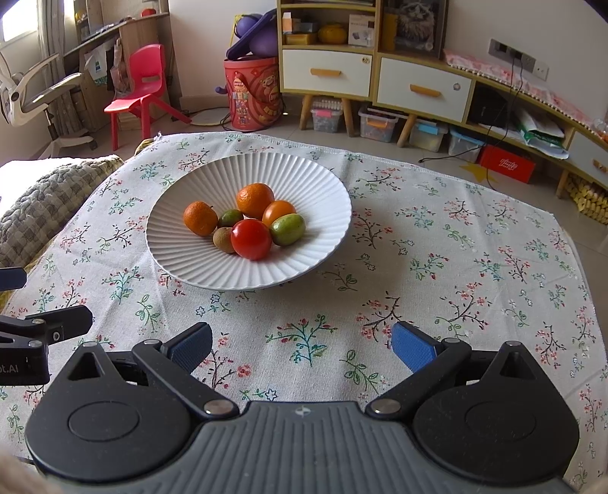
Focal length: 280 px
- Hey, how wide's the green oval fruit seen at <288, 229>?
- 1.3 in
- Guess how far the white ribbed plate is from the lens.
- 12.1 in
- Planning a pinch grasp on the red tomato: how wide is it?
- 1.5 in
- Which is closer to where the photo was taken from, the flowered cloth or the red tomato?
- The red tomato
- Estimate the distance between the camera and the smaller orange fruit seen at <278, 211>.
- 10.7 in
